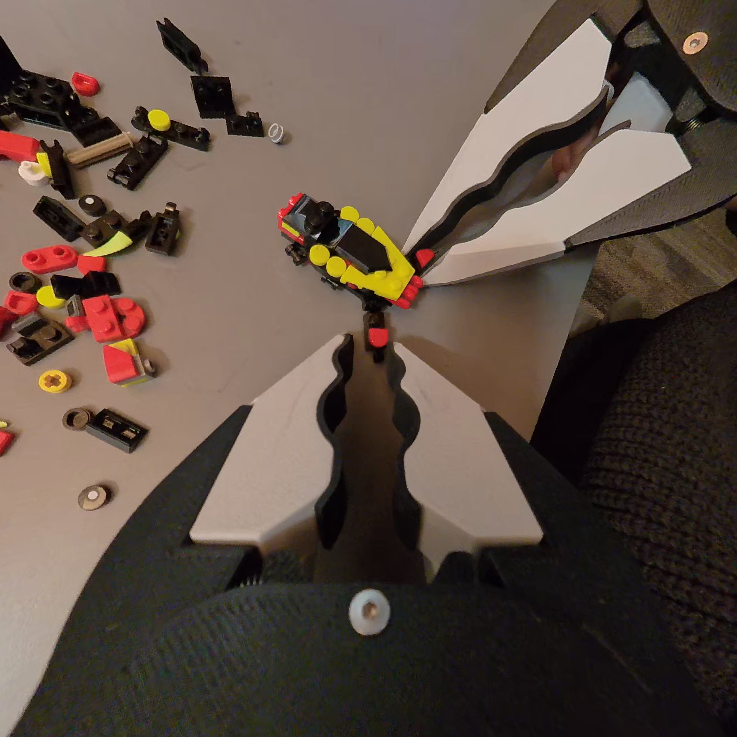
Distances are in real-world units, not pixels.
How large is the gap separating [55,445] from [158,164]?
0.119 meters

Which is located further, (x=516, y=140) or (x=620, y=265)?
(x=620, y=265)

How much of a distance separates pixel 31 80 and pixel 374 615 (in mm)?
213

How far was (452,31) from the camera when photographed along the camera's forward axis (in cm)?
22.6

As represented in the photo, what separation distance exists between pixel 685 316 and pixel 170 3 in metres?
0.294

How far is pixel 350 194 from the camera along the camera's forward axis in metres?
0.175

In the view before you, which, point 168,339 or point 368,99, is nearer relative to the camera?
point 168,339

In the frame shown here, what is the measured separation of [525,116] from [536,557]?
0.495 feet

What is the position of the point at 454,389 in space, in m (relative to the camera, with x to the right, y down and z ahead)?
(0.026, 0.006, 0.103)

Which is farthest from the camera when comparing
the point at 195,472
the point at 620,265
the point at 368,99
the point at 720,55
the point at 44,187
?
the point at 620,265

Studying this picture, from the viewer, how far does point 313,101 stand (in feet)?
0.598

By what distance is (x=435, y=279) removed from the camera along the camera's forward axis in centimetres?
16.1

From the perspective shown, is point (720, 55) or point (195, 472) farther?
point (720, 55)

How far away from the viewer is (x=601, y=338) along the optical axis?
20.6 cm

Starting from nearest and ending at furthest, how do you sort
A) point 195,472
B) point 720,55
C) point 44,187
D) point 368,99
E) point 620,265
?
point 195,472 → point 720,55 → point 44,187 → point 368,99 → point 620,265

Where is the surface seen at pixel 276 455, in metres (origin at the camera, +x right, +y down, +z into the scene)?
(-0.021, 0.021, 0.081)

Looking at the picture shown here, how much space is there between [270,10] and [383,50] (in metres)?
0.063

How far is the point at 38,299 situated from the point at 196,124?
10.1 centimetres

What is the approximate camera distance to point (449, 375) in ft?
0.541

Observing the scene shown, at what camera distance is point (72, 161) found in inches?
5.46

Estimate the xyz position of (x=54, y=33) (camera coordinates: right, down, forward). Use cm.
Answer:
(-13.2, -14.1, 15.3)

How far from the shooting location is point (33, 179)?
0.133 meters

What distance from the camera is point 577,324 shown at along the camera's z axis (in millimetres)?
268
